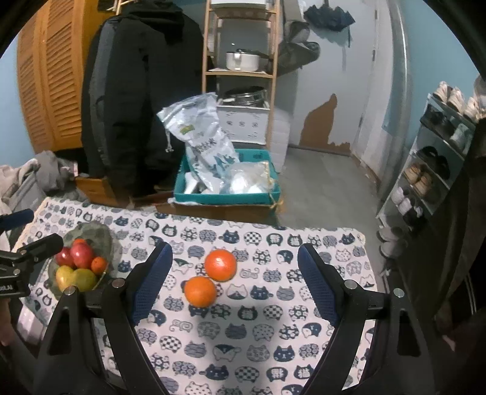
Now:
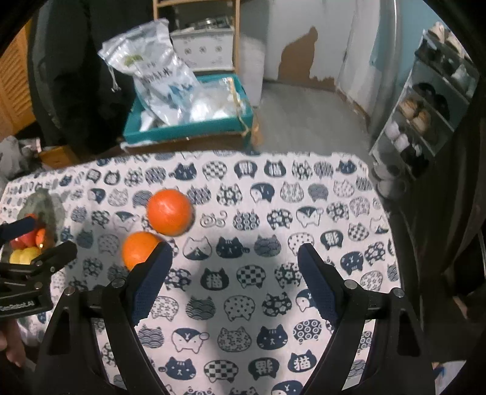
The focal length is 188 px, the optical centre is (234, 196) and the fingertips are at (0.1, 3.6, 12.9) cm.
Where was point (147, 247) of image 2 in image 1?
[206, 287]
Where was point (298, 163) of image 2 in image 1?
[311, 237]
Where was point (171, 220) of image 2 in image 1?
[224, 272]
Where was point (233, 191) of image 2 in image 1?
[265, 254]
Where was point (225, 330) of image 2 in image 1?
[252, 347]
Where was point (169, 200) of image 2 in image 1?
[223, 258]
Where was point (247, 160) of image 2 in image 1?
[276, 233]
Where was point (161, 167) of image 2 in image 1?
[212, 231]
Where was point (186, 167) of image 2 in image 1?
[232, 233]
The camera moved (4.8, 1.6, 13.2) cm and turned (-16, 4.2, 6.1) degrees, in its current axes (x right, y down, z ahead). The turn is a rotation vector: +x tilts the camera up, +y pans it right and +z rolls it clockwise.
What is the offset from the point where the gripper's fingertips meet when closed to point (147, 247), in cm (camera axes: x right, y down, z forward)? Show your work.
In image 1: (206, 287)
Lens distortion: too large to triangulate
Depth by eye ≈ 21.1 cm
Right of the camera ≈ -11.0 cm
Down from the camera ≈ 6.3 cm
Offset = (right, down, depth) - fingertips = (-11.0, 6.3, 21.1) - (0.1, 3.6, 12.9) = (-11.1, 2.7, 8.2) cm
Would closing now pinch that exact spot? no
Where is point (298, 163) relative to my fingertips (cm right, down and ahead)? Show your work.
In image 1: (311, 237)
Lens distortion: too large to triangulate
Depth by eye ≈ 32.5 cm
Right of the camera ≈ 11.6 cm
Down from the camera ≈ -6.0 cm
Offset = (right, down, depth) - fingertips = (11.6, -6.0, 32.5) - (0.1, 3.6, 12.9) = (11.5, -9.6, 19.6) cm
Would closing now pinch that exact spot? no
